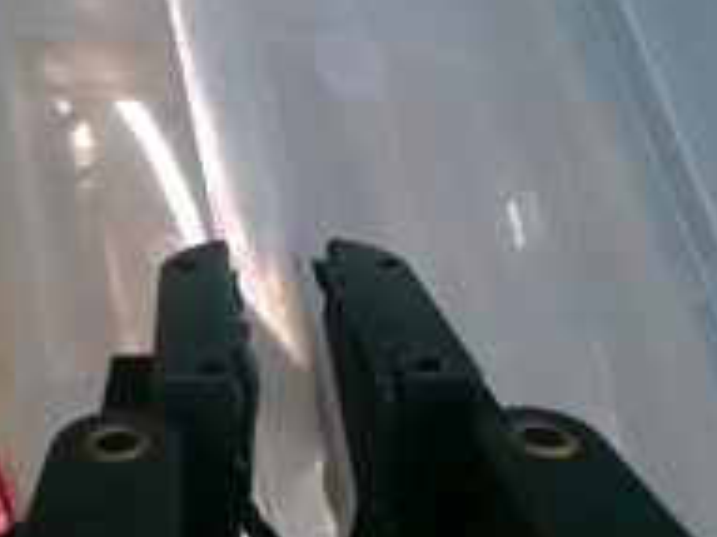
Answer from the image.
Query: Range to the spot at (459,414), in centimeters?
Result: about 8.2 centimeters
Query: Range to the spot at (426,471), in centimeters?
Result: about 8.1 centimeters
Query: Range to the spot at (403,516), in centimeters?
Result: about 8.1 centimeters
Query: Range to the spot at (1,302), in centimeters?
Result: about 25.5 centimeters
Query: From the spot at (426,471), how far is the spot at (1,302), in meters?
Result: about 0.213 meters
